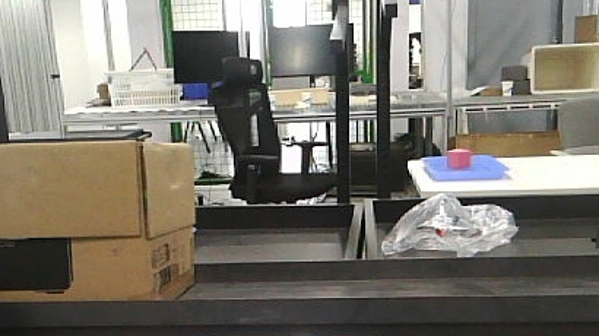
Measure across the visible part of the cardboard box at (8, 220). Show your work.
Physical span: about 21.5 cm
Opposite edges: (7, 145), (10, 300)
Span in the image = sqrt((10 - 7)^2 + (300 - 145)^2) = 155 px
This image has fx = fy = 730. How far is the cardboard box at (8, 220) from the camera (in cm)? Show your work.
Distance = focal length * physical span / span in the image = 730 * 21.5 / 155 = 101.3 cm
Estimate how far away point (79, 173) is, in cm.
97.8
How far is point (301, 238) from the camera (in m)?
1.626
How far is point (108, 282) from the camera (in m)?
1.005
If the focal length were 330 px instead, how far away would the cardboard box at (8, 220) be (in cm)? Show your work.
Distance = focal length * physical span / span in the image = 330 * 21.5 / 155 = 45.8 cm
